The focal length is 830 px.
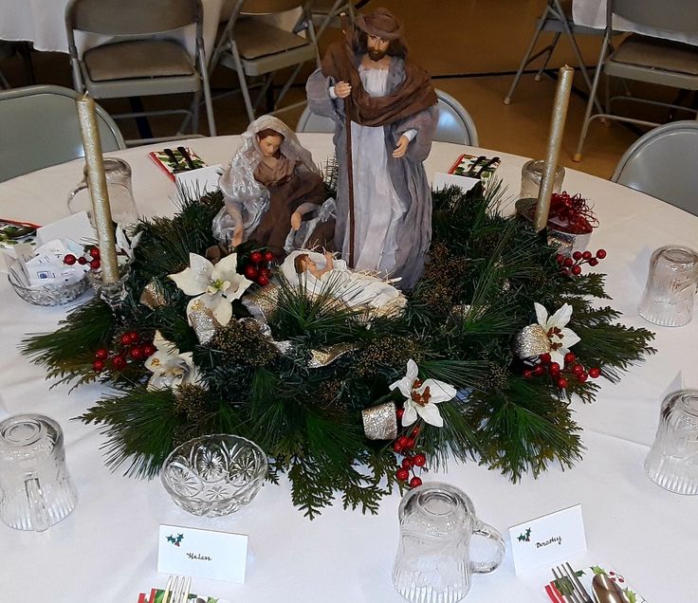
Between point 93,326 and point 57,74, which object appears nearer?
point 93,326

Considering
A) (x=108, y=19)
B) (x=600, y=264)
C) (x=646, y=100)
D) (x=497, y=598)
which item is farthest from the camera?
(x=646, y=100)

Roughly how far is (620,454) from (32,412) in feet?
2.59

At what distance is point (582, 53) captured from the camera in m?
4.59

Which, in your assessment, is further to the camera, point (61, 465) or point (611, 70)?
point (611, 70)

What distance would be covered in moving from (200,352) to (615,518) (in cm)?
56

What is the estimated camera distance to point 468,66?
439 cm

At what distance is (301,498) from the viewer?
97 centimetres

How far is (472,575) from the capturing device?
3.00 feet

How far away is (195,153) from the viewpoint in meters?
1.85

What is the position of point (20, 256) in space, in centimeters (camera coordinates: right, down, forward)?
(-52, -7, 130)

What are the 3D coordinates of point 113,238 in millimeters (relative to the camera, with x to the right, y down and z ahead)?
(-323, -87, 1132)

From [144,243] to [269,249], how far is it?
236 millimetres

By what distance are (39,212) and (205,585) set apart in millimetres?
959

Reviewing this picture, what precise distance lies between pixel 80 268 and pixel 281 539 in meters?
0.62

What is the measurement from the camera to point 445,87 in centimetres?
410

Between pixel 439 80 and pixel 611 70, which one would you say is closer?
pixel 611 70

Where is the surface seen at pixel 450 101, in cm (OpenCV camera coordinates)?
(25, -49, 201)

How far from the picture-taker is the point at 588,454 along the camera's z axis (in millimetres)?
1088

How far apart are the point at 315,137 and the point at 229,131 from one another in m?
1.70

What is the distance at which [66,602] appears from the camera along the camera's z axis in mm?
869

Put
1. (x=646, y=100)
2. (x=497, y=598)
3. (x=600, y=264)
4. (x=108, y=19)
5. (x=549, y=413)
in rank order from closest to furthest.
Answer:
(x=497, y=598)
(x=549, y=413)
(x=600, y=264)
(x=108, y=19)
(x=646, y=100)

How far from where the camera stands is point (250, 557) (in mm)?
928
